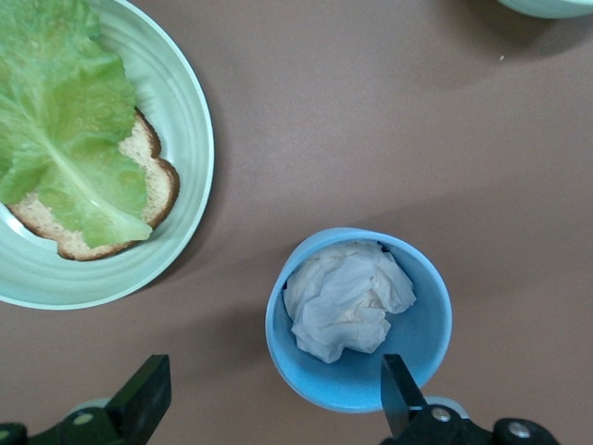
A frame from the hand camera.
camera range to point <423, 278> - 172 millimetres
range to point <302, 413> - 264 millimetres
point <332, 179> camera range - 247 millimetres
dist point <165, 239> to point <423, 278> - 161 millimetres
